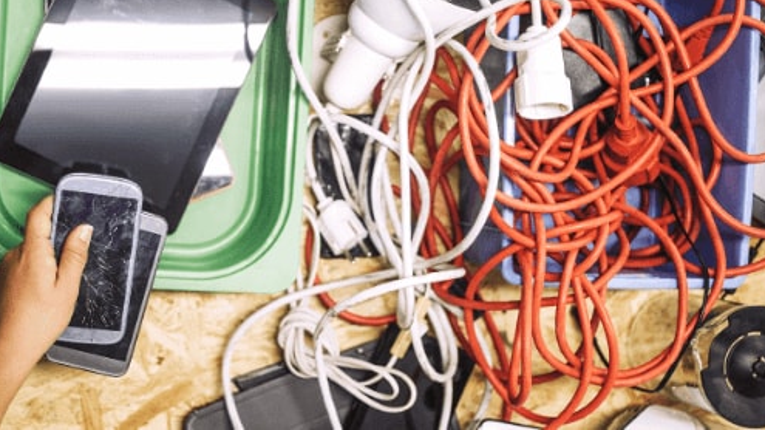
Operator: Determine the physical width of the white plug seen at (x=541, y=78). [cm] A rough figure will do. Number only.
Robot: 4
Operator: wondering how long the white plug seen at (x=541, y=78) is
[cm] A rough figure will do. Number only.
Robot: 7
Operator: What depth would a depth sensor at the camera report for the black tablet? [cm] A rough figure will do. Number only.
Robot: 95
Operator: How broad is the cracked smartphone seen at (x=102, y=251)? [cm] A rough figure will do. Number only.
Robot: 7
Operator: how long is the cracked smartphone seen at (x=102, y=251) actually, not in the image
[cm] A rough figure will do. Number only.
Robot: 14
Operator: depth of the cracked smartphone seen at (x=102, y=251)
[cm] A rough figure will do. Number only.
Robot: 91
